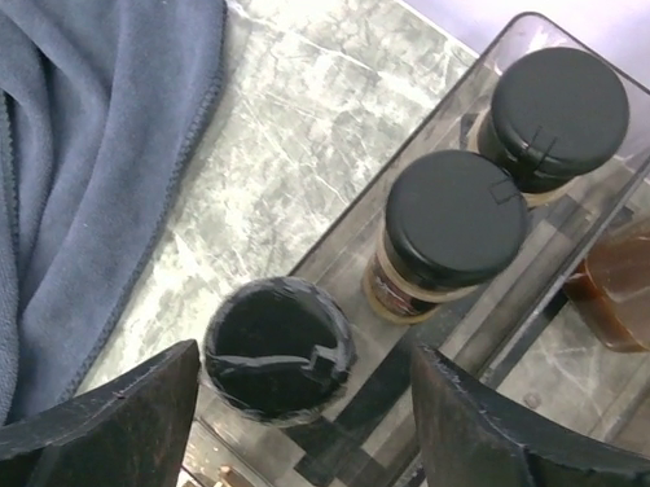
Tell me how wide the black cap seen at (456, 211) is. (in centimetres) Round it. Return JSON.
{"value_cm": 4}
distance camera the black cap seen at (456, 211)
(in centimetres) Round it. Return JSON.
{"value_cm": 14}
